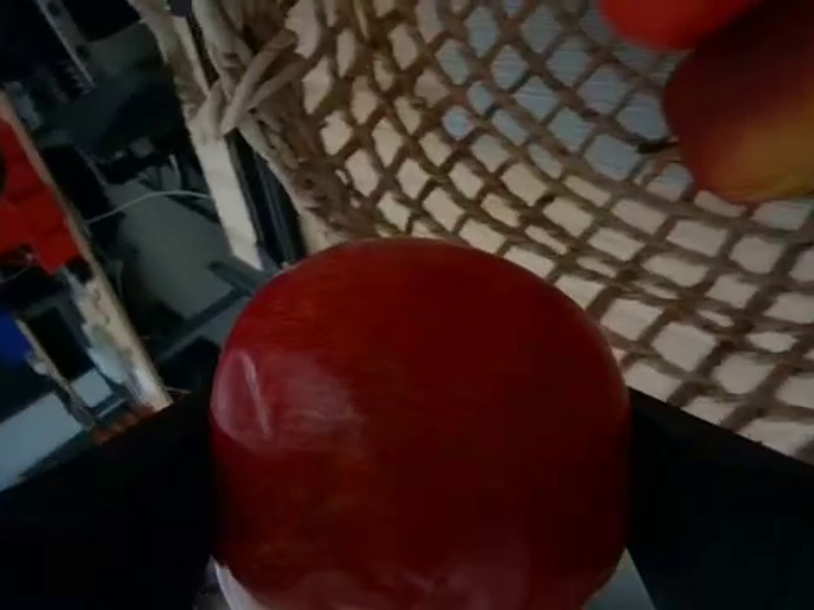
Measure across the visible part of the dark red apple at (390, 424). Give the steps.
Actual size ≈ 6.4 cm
Endpoints: (212, 424), (628, 424)
Size in the image = 628 - 212 = 416 px
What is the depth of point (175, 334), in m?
2.941
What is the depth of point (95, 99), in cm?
26.2
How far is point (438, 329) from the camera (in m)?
0.079
